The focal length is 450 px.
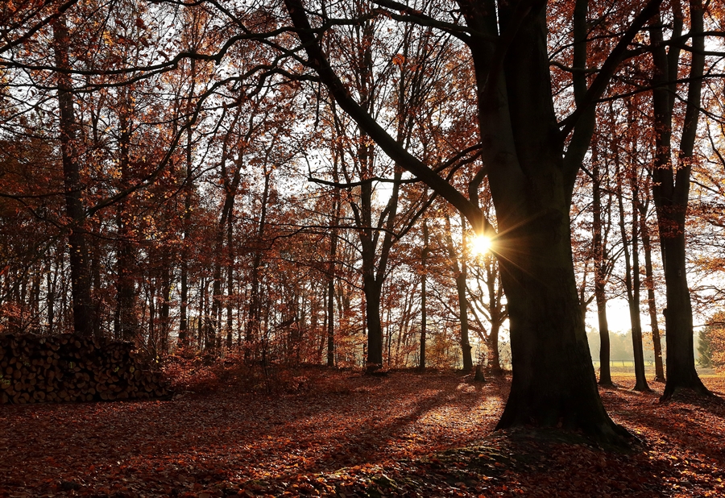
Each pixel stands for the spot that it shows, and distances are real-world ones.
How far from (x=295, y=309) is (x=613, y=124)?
9380 mm

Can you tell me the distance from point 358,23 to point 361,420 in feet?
20.8

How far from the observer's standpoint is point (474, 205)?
6.32 m

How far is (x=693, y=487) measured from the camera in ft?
14.4

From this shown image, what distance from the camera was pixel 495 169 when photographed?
5.98 metres

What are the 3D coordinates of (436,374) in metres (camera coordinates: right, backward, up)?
(3.38, -20.72, -5.75)

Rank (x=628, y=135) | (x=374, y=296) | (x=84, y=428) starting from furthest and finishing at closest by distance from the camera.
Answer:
(x=374, y=296), (x=628, y=135), (x=84, y=428)

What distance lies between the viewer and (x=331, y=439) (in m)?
5.98

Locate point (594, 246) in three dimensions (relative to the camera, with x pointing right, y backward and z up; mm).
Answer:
(9000, -17484, 109)

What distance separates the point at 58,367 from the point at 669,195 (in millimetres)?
14358

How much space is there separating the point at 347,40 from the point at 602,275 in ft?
44.1

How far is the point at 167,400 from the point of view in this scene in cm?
1023

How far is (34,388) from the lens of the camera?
870 cm

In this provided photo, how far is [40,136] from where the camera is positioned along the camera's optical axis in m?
8.09

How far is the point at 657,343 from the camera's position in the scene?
21906 mm

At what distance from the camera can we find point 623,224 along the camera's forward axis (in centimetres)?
1723

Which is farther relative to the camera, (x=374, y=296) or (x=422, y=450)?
(x=374, y=296)

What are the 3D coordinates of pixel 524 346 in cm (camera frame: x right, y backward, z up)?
(203, -567, -122)

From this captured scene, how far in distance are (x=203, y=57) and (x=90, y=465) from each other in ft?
14.9

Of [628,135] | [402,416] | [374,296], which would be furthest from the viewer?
[374,296]

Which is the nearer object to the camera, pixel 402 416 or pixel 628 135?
pixel 402 416

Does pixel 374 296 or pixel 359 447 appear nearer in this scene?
pixel 359 447

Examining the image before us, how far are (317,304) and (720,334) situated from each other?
74.5 ft
